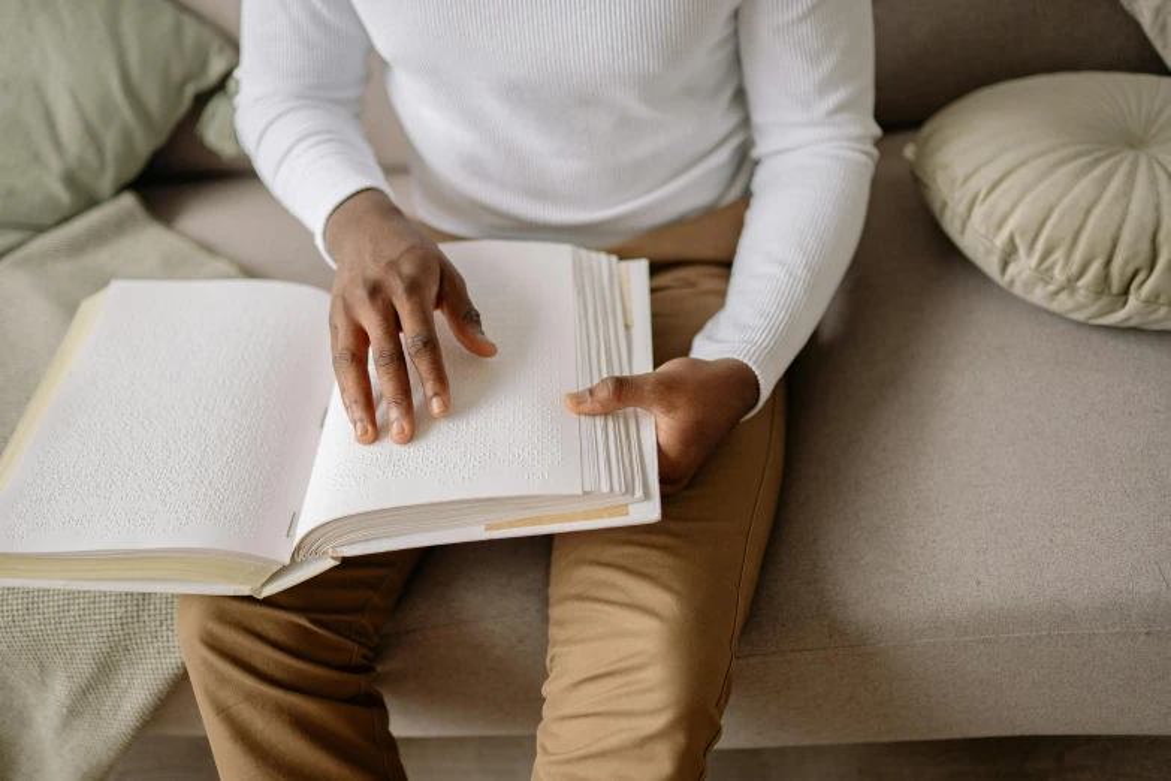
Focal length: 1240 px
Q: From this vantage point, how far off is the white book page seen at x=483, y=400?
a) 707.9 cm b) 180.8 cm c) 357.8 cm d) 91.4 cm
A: d
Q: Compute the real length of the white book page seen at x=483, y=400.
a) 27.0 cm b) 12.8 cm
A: a
